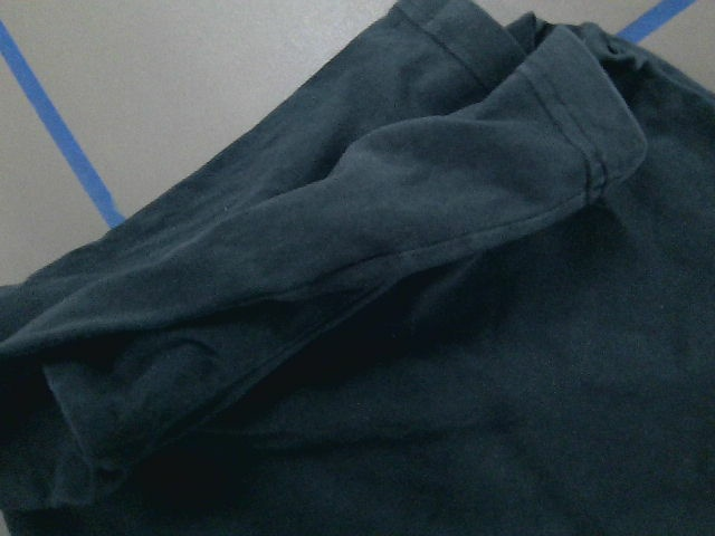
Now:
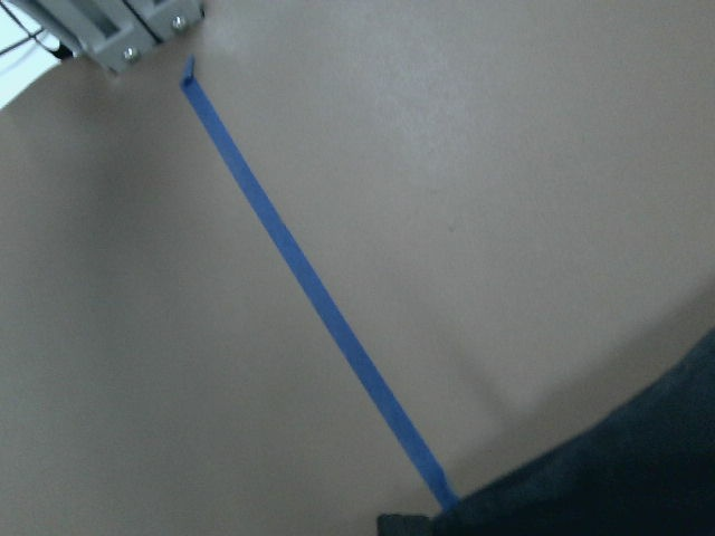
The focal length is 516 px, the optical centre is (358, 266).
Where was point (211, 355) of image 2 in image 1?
out of view
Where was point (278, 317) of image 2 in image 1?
out of view
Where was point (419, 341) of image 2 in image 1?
[98, 91]
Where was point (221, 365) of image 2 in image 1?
out of view
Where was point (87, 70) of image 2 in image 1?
out of view
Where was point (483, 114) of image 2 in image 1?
out of view
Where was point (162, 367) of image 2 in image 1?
out of view
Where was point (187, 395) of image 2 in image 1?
out of view
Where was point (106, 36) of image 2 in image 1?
out of view
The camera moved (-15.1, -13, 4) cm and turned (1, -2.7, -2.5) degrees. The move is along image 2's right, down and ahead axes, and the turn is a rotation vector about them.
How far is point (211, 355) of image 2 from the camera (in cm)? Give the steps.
Same point in image 1: out of view, so can't triangulate
Depth by eye: about 26.1 cm
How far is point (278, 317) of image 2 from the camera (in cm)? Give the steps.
Same point in image 1: out of view, so can't triangulate
Depth by eye: about 25.9 cm
